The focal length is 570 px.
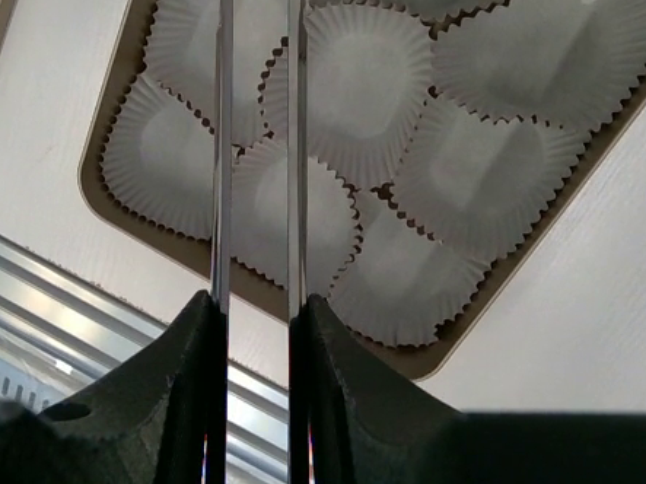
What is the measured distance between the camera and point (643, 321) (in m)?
0.28

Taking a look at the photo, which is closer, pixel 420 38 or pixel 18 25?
pixel 420 38

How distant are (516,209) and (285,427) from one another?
200 mm

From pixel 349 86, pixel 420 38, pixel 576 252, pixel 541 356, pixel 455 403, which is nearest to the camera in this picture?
pixel 420 38

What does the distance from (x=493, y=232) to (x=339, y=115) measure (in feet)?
0.28

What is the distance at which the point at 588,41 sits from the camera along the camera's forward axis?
22.0cm

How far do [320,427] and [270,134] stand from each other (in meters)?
0.18

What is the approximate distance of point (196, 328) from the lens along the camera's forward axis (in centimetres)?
11.2

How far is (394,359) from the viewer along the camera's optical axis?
27.1 centimetres

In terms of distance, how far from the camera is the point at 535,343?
0.985 ft

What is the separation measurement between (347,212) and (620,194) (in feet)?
0.40

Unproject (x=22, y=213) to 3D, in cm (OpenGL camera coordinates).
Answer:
(-18.3, 1.7, -33.1)

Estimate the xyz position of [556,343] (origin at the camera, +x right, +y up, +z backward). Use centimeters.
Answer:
(11.6, -5.1, -29.8)

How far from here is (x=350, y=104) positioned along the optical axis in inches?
10.10

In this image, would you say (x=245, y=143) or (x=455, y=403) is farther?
(x=455, y=403)

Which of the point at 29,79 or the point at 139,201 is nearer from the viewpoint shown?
the point at 139,201

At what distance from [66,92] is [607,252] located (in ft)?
0.93

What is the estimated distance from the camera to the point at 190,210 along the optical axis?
0.28m

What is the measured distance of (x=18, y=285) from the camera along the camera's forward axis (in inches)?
13.91

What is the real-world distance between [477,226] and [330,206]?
6.4cm

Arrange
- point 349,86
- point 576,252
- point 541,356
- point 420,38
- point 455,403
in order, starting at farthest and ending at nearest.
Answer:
point 455,403 > point 541,356 > point 576,252 > point 349,86 > point 420,38

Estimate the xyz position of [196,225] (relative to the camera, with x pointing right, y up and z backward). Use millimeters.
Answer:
(-63, 8, -277)

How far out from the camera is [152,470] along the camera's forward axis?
6.4 centimetres
